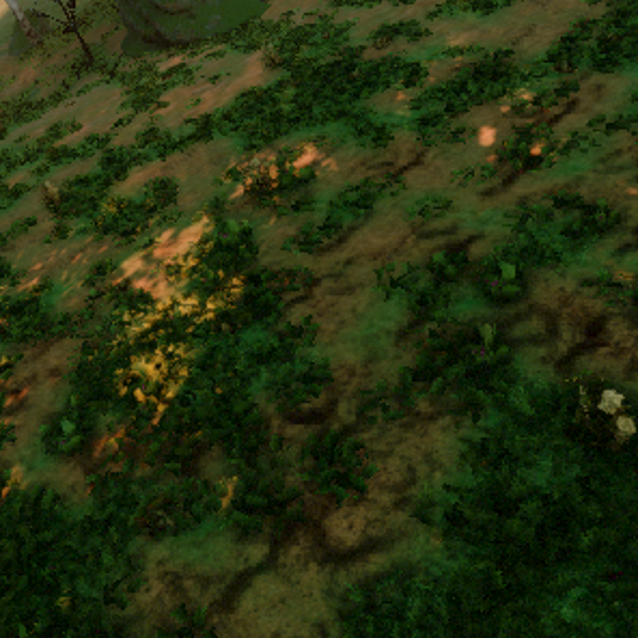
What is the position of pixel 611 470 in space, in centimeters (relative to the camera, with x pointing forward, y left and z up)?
(807, -288, -152)

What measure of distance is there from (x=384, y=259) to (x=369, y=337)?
6.14 ft

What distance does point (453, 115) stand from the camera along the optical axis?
15448 mm

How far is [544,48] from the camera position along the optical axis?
56.1ft

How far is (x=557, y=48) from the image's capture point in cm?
1683

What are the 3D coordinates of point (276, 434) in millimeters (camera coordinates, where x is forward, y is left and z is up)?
(9591, 637, -1535)

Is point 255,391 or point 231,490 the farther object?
point 255,391

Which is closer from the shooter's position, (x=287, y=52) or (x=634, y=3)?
(x=634, y=3)

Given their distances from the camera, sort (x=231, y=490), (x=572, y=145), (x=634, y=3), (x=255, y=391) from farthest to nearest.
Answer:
(x=634, y=3)
(x=572, y=145)
(x=255, y=391)
(x=231, y=490)

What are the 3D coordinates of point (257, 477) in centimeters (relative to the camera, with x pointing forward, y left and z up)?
(914, 86, -202)

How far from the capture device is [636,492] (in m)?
7.85

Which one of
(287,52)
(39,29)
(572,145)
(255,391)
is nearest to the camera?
(255,391)

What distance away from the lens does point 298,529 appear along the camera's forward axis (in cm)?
844

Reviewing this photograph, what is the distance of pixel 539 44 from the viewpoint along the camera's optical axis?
17339mm

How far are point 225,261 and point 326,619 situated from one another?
7189 mm

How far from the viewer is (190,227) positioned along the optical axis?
14642mm

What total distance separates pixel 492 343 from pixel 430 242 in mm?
2837

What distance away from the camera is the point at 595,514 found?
7787mm

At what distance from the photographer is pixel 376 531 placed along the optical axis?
821 centimetres

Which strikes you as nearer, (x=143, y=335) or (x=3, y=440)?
(x=3, y=440)

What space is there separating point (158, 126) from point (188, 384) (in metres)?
11.9

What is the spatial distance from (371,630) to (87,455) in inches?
195

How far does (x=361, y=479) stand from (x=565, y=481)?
2139 mm
